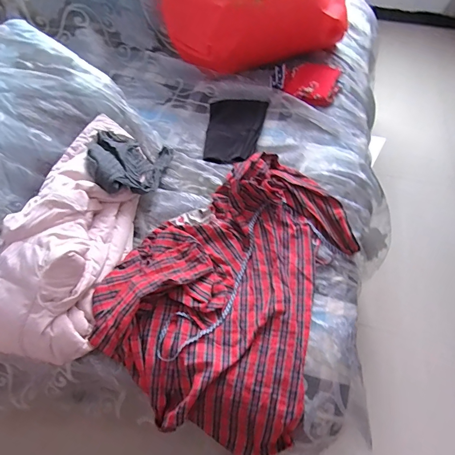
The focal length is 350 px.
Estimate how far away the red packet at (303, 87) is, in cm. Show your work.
Edges: (274, 71), (338, 91)
Real size ≈ 23.2 cm
Size in the image = √((338 - 274)² + (91 - 71)²) = 67 px
Depth = focal length · real size / size in the image = 350 · 23.2 / 67 = 121.2 cm
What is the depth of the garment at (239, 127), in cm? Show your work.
Edges: (203, 159), (268, 103)
Real size ≈ 27.1 cm
Size in the image = √((268 - 203)² + (159 - 103)²) = 86 px
Depth = focal length · real size / size in the image = 350 · 27.1 / 86 = 110.3 cm
